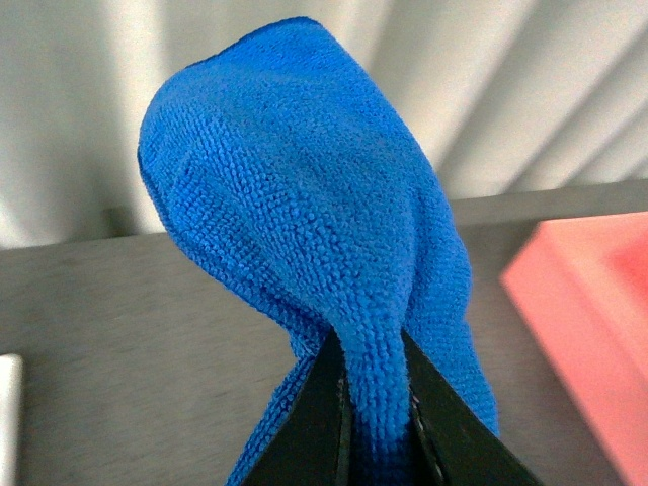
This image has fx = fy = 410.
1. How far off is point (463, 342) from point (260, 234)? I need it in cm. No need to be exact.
7 cm
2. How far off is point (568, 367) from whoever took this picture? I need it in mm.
447 mm
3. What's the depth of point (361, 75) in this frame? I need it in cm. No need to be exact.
18 cm
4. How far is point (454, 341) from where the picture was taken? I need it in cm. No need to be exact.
13 cm
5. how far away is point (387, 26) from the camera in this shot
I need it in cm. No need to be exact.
38 cm
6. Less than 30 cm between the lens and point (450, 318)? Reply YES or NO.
YES
